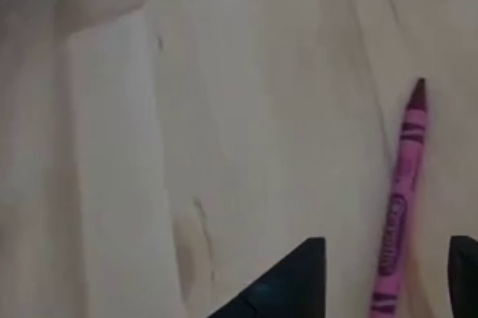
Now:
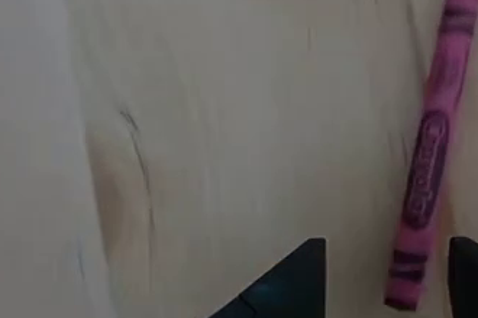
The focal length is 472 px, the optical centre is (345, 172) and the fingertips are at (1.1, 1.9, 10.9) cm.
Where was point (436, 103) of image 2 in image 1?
[397, 189]
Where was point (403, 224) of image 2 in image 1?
[378, 273]
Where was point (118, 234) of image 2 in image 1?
[191, 288]
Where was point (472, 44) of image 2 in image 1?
[423, 147]
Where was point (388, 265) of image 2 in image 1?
[369, 302]
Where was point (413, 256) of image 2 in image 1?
[387, 295]
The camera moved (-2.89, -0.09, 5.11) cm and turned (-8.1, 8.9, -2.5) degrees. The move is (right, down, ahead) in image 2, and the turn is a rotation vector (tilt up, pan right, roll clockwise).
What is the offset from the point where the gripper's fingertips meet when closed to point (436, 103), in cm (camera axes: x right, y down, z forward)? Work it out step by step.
Match in image 1: (397, 189)
Lens distortion: small
Corrected for the turn = (397, 189) rotated by (8.1, -8.9, 2.5) degrees = (324, 123)
Parallax in x = 324 - 436 = -112 px
Pixels from centre = 324 - 345 = -21 px
Depth = (focal length * move right - pixels from centre * move ahead) / parallax = (472 * (-2.89) - (-21) * 5.11) / (-112) = (-1364.08 - (-107.31)) / (-112) = -1256.77 / (-112) = 11.2 cm
Right of the camera = (x - centre x) * depth / focal length = (436 - 345) * 11.2 / 472 = 2.2 cm
Down from the camera = (y - centre y) * depth / focal length = (103 - 172) * 11.2 / 472 = -1.6 cm
From the fingertips = (right, down, depth) - fingertips = (2.2, -1.6, 11.2) - (1.1, 1.9, 10.9) = (1.1, -3.5, 0.3) cm
Between the fingers? no
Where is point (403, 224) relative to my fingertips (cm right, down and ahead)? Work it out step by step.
Match in image 1: (378, 273)
Lens distortion: small
Corrected for the turn = (378, 273) rotated by (8.1, -8.9, 2.5) degrees = (302, 205)
Parallax in x = 302 - 403 = -101 px
Pixels from centre = 302 - 345 = -43 px
Depth = (focal length * move right - pixels from centre * move ahead) / parallax = (472 * (-2.89) - (-43) * 5.11) / (-101) = (-1364.08 - (-219.73)) / (-101) = -1144.35 / (-101) = 11.3 cm
Right of the camera = (x - centre x) * depth / focal length = (403 - 345) * 11.3 / 472 = 1.4 cm
Down from the camera = (y - centre y) * depth / focal length = (224 - 172) * 11.3 / 472 = 1.2 cm
From the fingertips = (right, down, depth) - fingertips = (1.4, 1.2, 11.3) - (1.1, 1.9, 10.9) = (0.3, -0.7, 0.4) cm
Between the fingers? maybe
